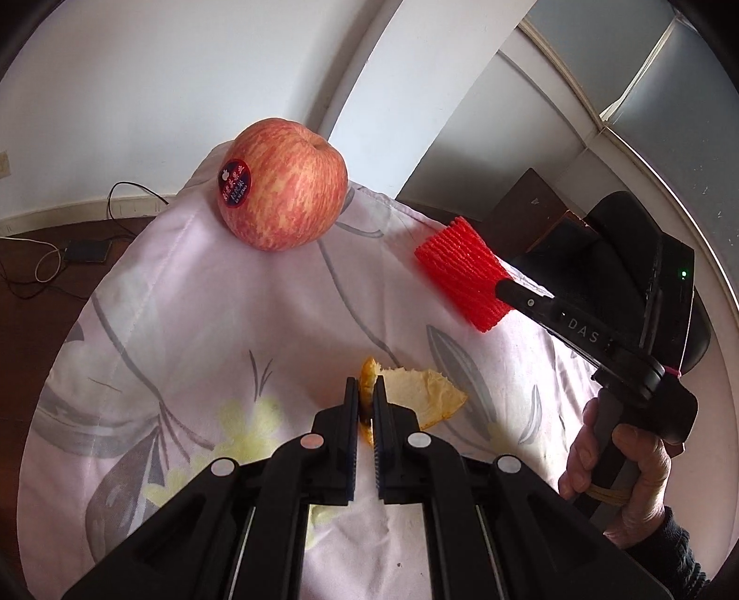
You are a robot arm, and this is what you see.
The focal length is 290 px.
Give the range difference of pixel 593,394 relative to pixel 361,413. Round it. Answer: 15 cm
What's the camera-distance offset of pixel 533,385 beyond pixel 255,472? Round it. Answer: 15 cm
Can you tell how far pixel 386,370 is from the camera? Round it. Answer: 15 cm
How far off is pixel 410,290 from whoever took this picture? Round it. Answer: 21 cm
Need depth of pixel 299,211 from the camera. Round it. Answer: 15 cm
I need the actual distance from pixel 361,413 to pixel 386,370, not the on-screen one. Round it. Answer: 4 cm
